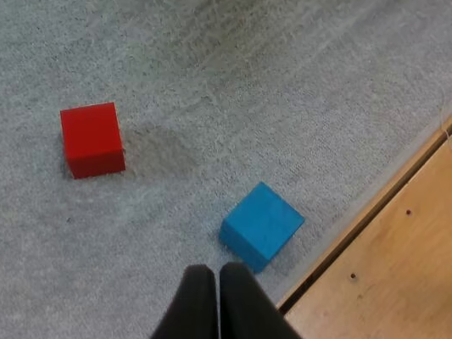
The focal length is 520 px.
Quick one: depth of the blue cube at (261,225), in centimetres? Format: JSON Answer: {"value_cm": 33.9}
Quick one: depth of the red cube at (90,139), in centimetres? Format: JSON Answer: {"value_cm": 36.3}
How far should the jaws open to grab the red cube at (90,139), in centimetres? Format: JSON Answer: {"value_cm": 3.9}
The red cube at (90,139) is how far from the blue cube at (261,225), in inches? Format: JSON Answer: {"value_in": 5.2}
